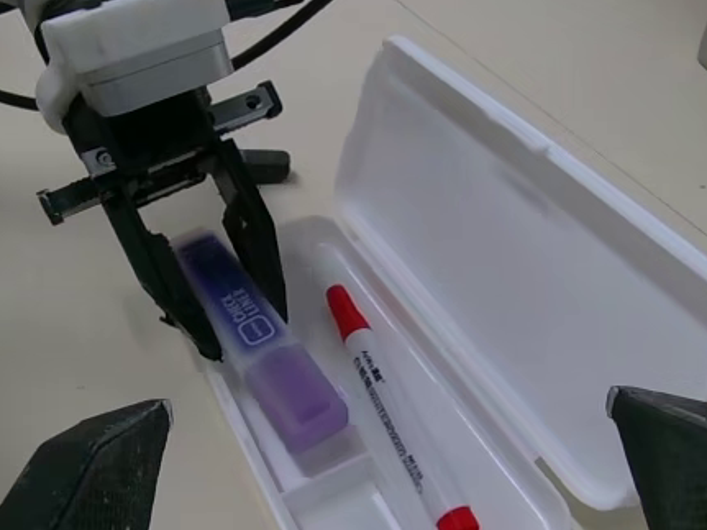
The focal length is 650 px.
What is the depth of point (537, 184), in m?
0.216
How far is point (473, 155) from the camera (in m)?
0.240
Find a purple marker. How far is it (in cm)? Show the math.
Position in the image: (284, 379)
Edge pixels: (225, 360), (281, 320)
Span in the image = sqrt((281 - 225)**2 + (360 - 320)**2) = 69 px
Physical span ~ 2.7 cm
Depth = focal length * physical span / span in the image = 650 * 2.7 / 69 = 25.4 cm
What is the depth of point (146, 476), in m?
0.092
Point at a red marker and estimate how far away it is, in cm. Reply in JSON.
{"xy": [445, 502], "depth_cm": 22.6}
